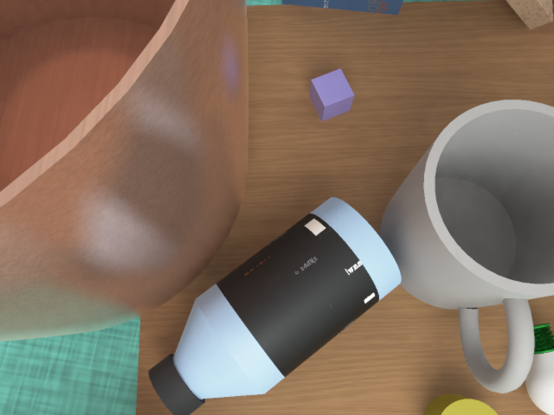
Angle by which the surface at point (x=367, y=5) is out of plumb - 0 deg
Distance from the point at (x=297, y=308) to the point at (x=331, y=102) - 13 centimetres
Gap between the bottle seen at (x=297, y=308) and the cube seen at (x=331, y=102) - 6 centimetres
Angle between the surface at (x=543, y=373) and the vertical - 32 deg
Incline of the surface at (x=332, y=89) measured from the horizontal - 0 deg
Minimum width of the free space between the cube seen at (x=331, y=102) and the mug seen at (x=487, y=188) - 6 centimetres
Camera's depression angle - 74 deg
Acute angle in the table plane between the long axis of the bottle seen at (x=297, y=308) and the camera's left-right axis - 37 deg
